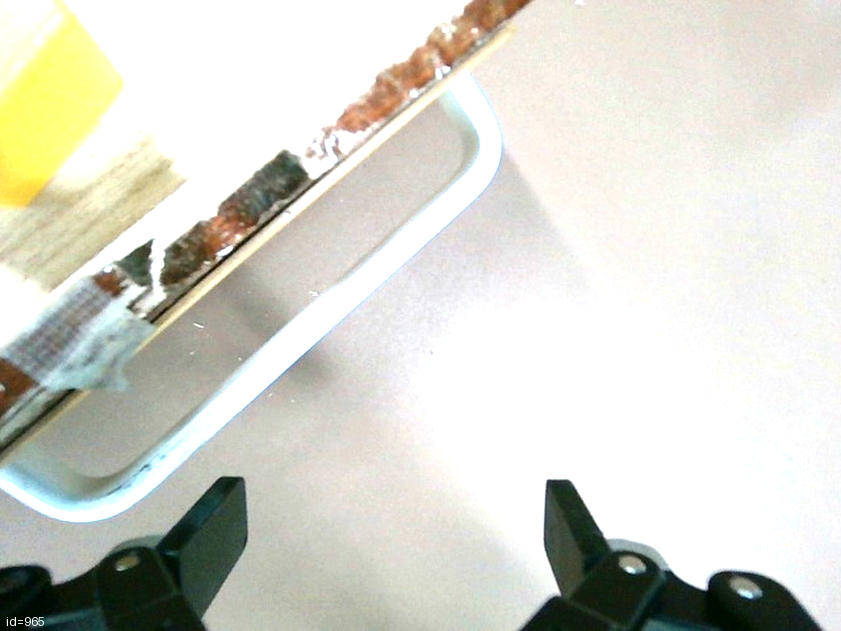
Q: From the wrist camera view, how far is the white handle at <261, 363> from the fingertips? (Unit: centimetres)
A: 6.6 cm.
